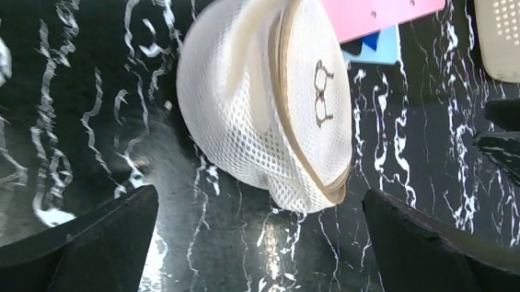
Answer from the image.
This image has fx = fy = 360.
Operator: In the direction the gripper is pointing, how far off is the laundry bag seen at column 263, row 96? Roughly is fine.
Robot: Around 0.10m to go.
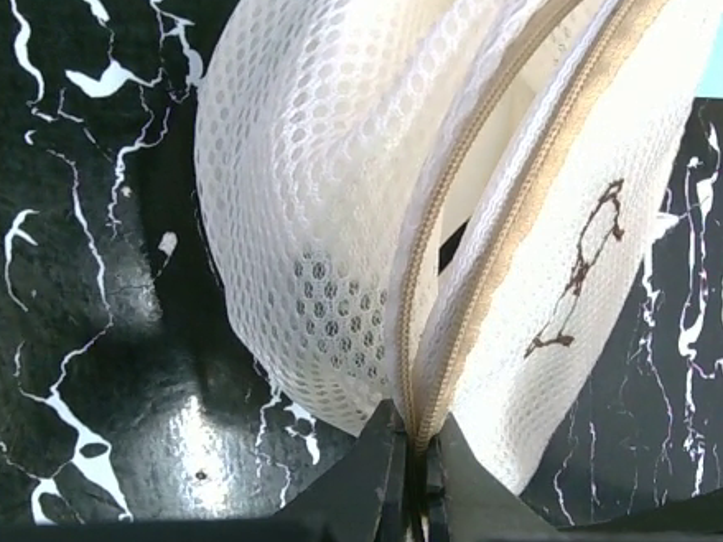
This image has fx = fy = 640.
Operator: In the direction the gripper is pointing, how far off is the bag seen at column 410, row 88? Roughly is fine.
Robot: Around 0.03m to go.
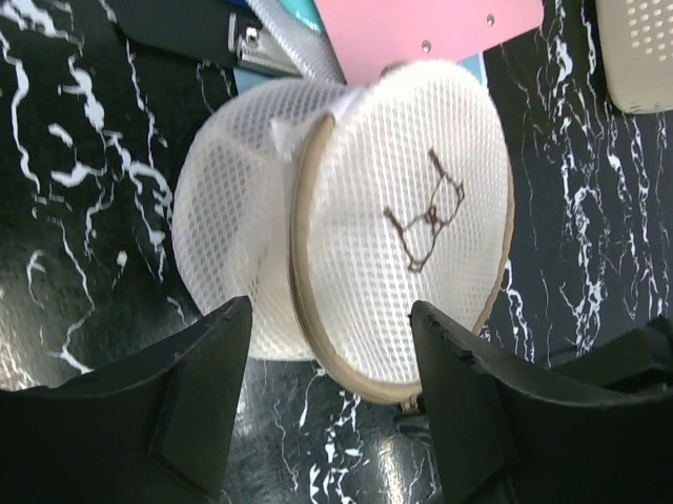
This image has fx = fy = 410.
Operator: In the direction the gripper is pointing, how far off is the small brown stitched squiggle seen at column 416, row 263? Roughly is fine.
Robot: Around 0.04m to go.
